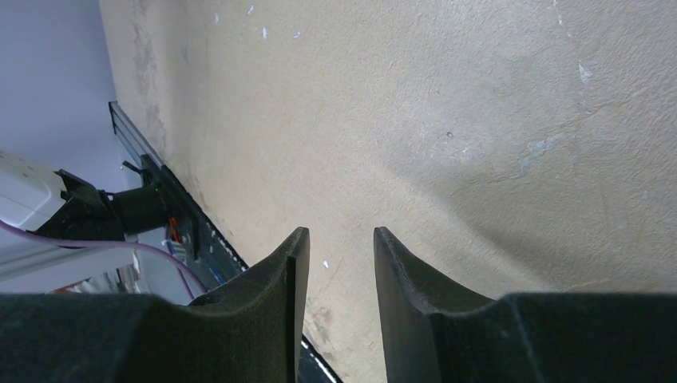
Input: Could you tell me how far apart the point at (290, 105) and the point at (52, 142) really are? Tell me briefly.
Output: About 61.6 cm, straight-line.
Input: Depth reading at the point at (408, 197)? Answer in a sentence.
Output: It's roughly 17.7 cm from the lens.
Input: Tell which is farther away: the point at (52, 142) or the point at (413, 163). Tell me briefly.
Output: Probably the point at (52, 142).
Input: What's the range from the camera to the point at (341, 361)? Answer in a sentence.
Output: It's about 27.2 cm away.
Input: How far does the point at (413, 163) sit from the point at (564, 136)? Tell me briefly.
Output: Close to 6.6 cm.
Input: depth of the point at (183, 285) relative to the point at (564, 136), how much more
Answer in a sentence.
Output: The point at (183, 285) is farther by 44.3 cm.
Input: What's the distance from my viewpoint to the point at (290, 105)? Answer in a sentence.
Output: The depth is 23.2 cm.
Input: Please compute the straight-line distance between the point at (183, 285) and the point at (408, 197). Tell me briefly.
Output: About 50.5 cm, straight-line.
